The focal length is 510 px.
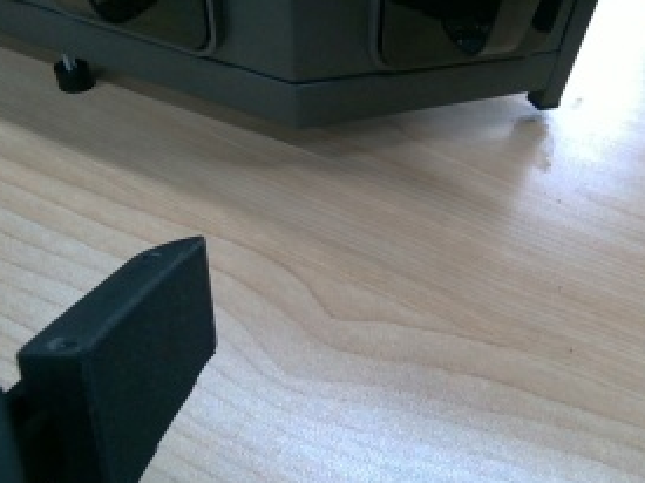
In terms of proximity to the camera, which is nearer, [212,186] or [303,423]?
[303,423]

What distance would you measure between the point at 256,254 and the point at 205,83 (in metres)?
0.077

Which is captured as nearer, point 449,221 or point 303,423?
point 303,423

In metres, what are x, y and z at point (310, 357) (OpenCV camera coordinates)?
(-0.003, 0.037, 0.166)

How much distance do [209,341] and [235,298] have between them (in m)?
0.080

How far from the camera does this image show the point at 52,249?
0.196 metres

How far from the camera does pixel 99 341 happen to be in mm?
67

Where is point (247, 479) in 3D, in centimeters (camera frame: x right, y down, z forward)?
(-2.0, 6.5, 14.3)

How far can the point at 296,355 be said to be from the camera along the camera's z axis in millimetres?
167

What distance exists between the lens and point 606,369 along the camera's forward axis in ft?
0.529

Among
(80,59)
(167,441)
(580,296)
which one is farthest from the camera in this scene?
(80,59)

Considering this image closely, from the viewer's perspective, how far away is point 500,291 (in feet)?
0.596

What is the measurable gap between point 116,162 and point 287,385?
127 millimetres

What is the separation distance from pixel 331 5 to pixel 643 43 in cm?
25.0

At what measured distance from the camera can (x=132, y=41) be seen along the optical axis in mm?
218

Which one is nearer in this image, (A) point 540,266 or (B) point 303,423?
(B) point 303,423

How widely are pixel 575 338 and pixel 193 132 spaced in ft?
0.602

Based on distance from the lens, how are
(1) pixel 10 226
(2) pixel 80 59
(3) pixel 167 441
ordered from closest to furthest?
(3) pixel 167 441
(1) pixel 10 226
(2) pixel 80 59

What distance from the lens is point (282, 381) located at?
0.529 ft

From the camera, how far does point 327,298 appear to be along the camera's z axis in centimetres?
18.1

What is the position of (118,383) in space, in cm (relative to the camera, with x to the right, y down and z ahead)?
(-2.7, 1.9, 7.1)

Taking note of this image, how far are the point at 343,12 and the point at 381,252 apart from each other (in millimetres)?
88

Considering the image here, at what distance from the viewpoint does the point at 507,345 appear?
168 mm
